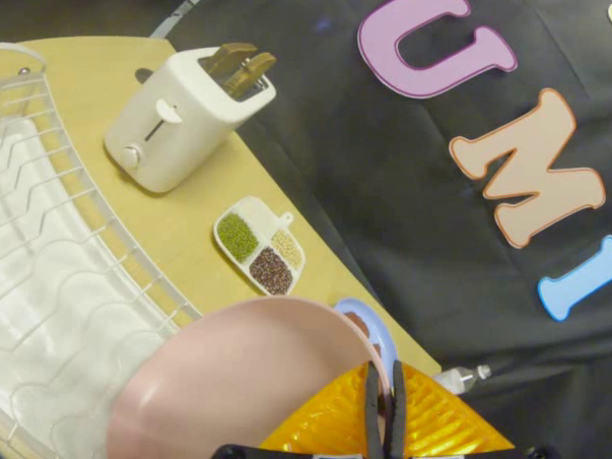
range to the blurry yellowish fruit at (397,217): Not in frame.
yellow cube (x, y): Not in this picture.
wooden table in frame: Y.
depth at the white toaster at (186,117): 345 mm.
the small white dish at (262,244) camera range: 553 mm.
